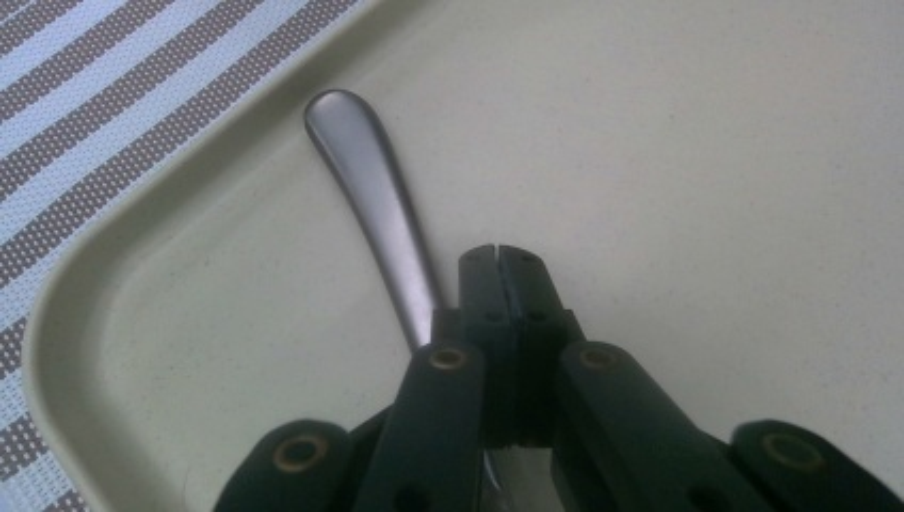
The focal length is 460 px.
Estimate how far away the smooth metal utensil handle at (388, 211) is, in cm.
11.7
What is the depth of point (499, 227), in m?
0.12
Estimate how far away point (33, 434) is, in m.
0.11
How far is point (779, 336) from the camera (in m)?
0.11
